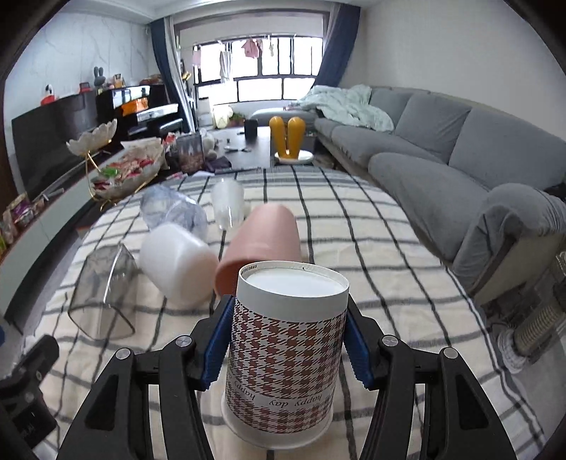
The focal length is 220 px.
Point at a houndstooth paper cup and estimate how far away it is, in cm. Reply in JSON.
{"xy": [283, 354], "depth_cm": 7.3}
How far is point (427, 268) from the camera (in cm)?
23.3
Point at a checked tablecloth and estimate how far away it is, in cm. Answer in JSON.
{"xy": [354, 226], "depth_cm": 30.0}
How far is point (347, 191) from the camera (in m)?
0.383
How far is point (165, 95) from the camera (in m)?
2.402
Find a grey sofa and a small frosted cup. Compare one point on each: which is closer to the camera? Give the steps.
Grey sofa: pixel (442, 149), depth ≈ 107.0 cm
Small frosted cup: pixel (228, 200), depth ≈ 28.4 cm
Depths: 28.4 < 107.0
Closer: small frosted cup
